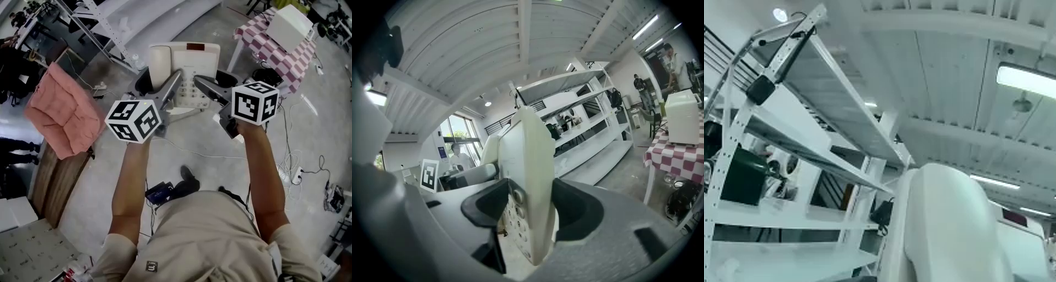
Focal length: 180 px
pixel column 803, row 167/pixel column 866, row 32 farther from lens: Pixel column 803, row 167
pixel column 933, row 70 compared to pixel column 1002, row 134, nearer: Pixel column 933, row 70
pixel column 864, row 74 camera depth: 2.35 meters
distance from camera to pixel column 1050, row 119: 1.73 meters
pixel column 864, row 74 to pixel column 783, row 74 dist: 1.69 meters
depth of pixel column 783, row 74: 0.77 meters
